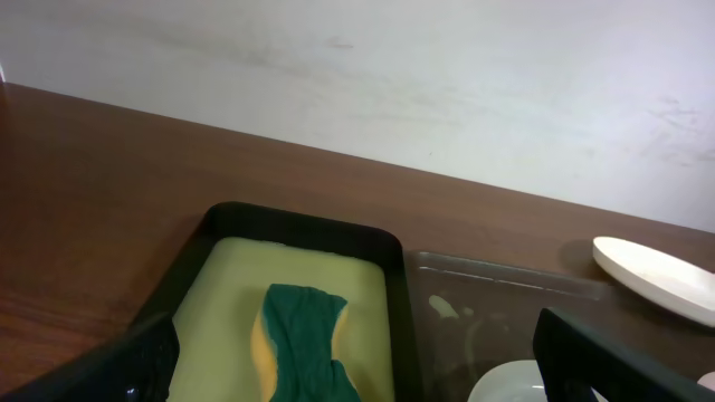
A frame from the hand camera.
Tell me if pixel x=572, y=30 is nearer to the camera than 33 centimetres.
no
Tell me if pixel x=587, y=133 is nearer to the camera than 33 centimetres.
no
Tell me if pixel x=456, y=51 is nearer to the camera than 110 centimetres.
yes
